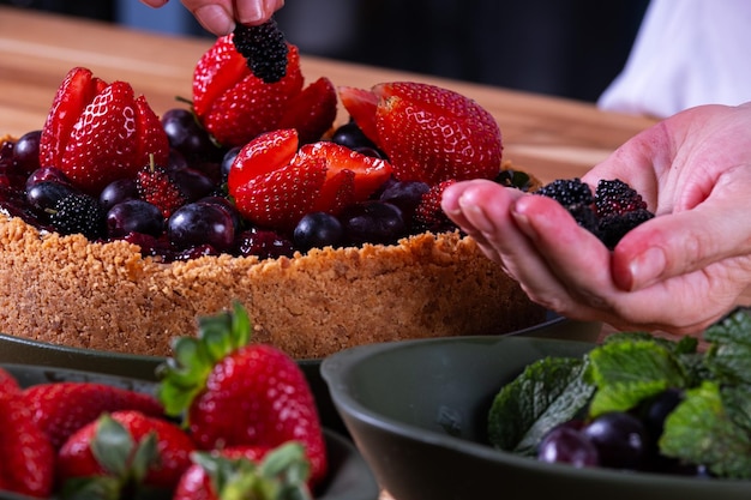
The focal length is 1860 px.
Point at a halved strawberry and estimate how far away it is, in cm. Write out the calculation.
Pixel: (427, 131)
Opposite edges: (340, 96), (500, 160)
Size in pixels = √((500 - 340)² + (160 - 96)²) = 172 px
True size ≈ 5.4 cm
Depth = focal length × true size / size in pixels = 1860 × 5.4 / 172 = 58.4 cm
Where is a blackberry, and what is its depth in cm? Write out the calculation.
Pixel: (263, 49)
Opposite edges: (241, 24), (281, 78)
Size in pixels = √((281 - 241)² + (78 - 24)²) = 67 px
True size ≈ 2.1 cm
Depth = focal length × true size / size in pixels = 1860 × 2.1 / 67 = 58.3 cm
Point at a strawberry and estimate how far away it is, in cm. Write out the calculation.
Pixel: (240, 391)
Opposite edges: (175, 345), (326, 458)
Size in pixels = √((326 - 175)² + (458 - 345)²) = 189 px
True size ≈ 4.1 cm
Depth = focal length × true size / size in pixels = 1860 × 4.1 / 189 = 40.3 cm
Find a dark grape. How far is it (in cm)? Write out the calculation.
Pixel: (200, 227)
Opposite edges: (167, 224), (234, 230)
Size in pixels = √((234 - 167)² + (230 - 224)²) = 67 px
True size ≈ 1.9 cm
Depth = focal length × true size / size in pixels = 1860 × 1.9 / 67 = 52.7 cm
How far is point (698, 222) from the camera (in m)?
0.503
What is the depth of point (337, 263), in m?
0.522
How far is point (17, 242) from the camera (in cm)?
53.2
